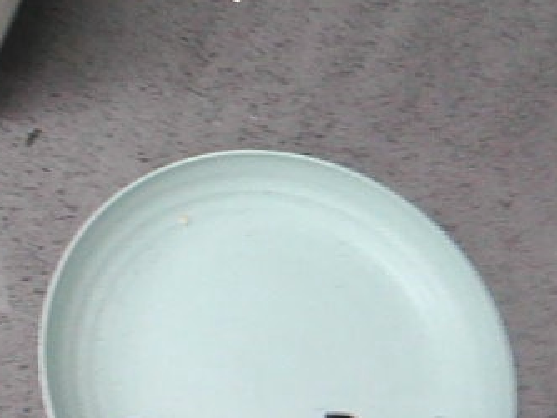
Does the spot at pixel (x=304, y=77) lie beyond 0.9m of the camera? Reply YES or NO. NO
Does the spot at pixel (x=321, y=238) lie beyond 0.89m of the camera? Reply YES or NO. NO
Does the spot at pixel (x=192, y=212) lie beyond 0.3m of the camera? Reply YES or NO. YES
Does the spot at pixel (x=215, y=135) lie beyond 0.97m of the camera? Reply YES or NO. NO
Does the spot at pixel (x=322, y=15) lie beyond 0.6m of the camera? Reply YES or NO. NO
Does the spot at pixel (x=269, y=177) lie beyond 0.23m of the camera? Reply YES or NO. YES
